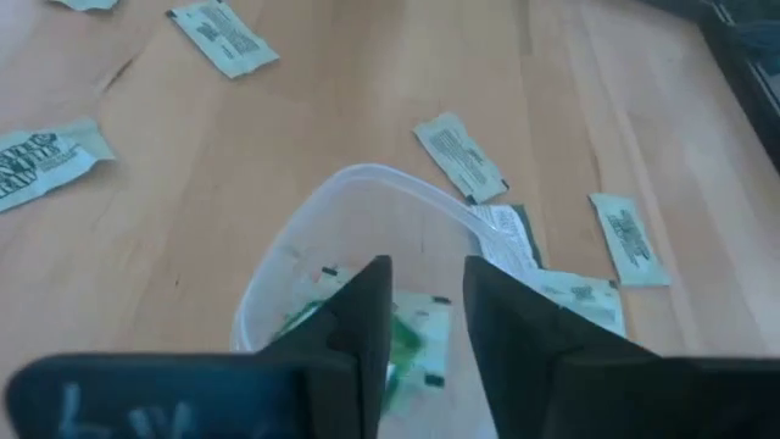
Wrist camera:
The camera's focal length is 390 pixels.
- the paper at pixel (458, 156) major axis length (millimeters): 61
- distance from camera to the paper at pixel (458, 156) (millimeters): 233
